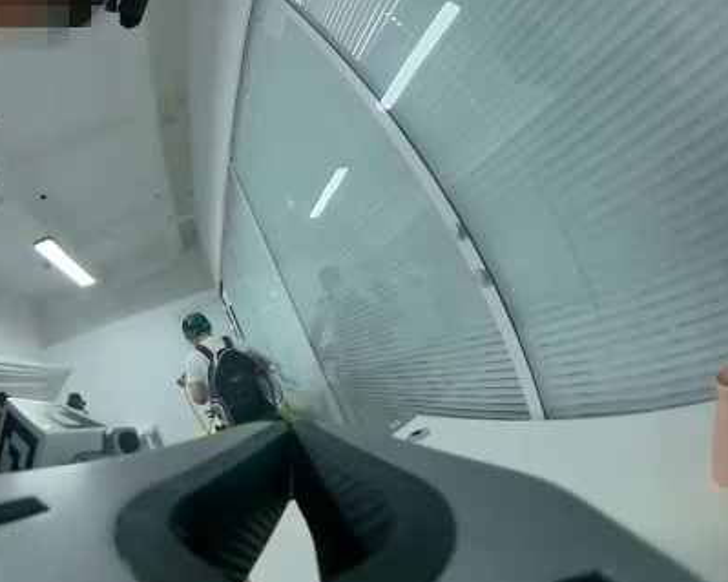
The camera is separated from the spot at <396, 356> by 94.0 cm.
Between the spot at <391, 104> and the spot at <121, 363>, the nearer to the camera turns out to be the spot at <391, 104>.
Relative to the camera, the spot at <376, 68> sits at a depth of 57.5 cm.
